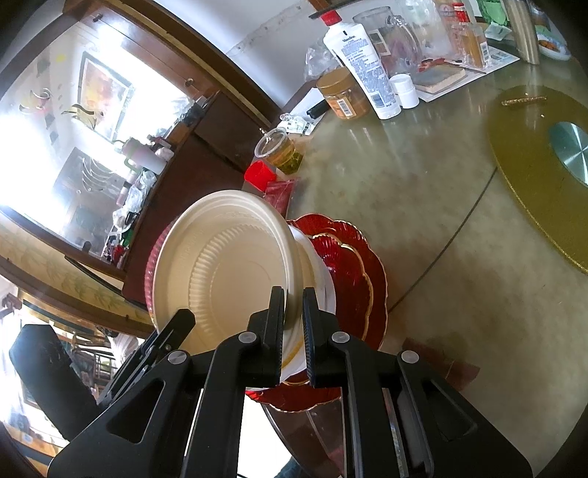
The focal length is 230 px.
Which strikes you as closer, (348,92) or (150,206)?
(348,92)

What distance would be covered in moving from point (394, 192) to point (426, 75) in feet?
0.803

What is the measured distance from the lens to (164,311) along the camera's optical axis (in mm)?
169

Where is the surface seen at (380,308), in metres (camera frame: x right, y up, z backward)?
(0.068, -0.054, -0.163)

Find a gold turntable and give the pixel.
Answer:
[533,176]

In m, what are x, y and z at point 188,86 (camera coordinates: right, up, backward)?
(-0.678, 0.989, -1.109)

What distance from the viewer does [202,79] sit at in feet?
3.516

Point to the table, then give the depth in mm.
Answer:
[423, 206], 242 mm

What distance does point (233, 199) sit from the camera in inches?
6.31

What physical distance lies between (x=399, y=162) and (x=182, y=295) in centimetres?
31.5

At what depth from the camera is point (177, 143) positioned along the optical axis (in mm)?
1003

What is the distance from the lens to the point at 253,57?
1287 mm

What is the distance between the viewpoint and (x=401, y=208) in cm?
25.9

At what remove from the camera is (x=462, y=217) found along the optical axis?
205mm

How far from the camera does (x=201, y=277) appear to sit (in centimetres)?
19.6

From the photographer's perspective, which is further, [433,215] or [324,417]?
[433,215]

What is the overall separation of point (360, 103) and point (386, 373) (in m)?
0.373

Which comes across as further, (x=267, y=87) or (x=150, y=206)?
(x=267, y=87)

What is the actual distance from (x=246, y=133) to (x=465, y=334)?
147.2 cm
